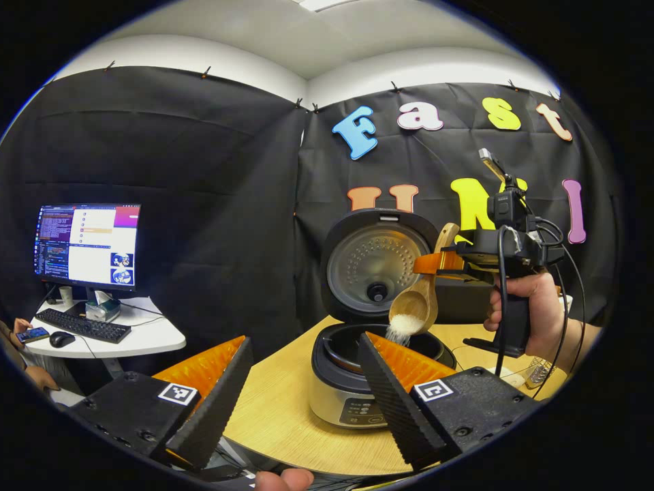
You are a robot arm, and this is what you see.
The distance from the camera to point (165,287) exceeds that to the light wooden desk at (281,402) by 14 inches.
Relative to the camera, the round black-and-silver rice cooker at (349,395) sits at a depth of 8 inches.
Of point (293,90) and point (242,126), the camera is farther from point (293,90).
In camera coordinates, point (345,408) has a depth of 8 inches.
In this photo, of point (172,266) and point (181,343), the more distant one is point (172,266).
